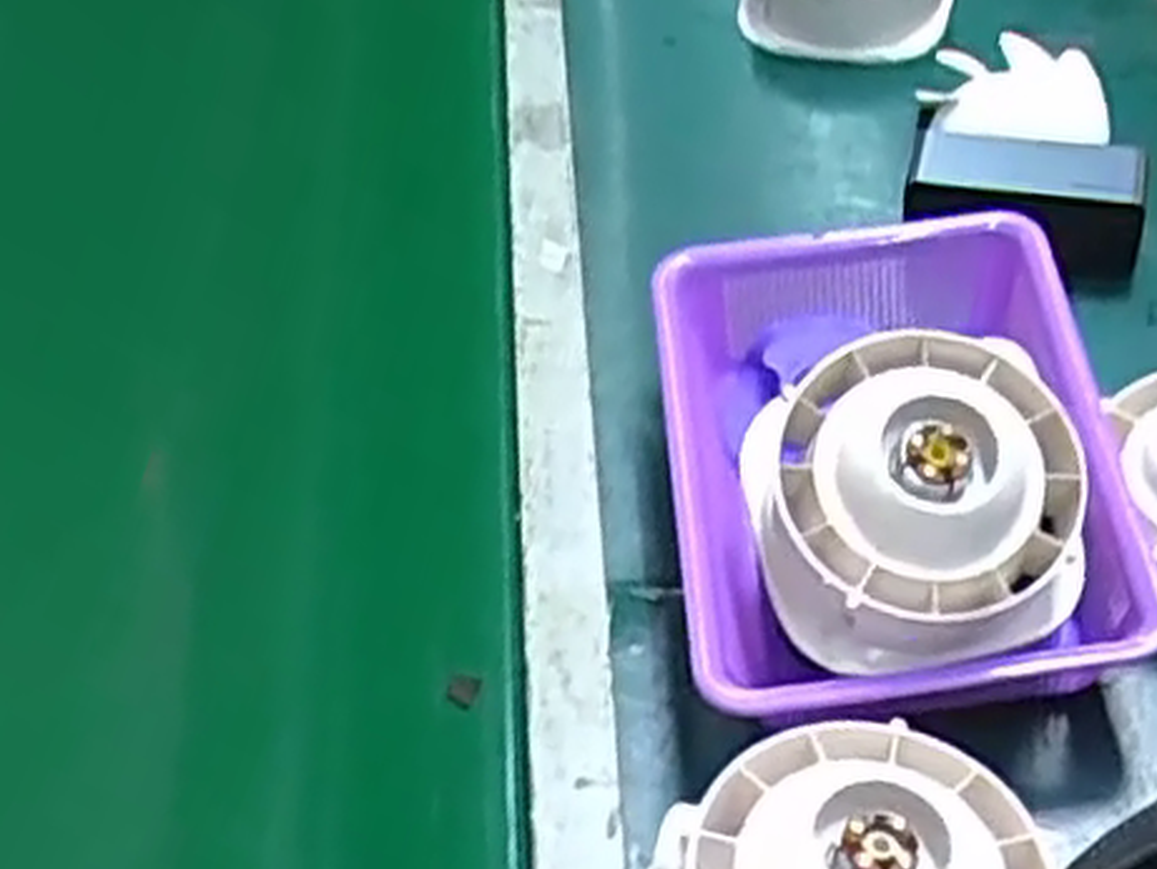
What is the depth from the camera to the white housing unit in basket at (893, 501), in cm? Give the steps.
Opposite edges: (739, 484), (1088, 484)
Physical size across the line of sight ≈ 14.9 cm
Size in the image = 1088 - 739 = 349 px
Focal length ≈ 1530 px
Distance = focal length × physical size / size in the image = 1530 × 14.9 / 349 = 65.3 cm
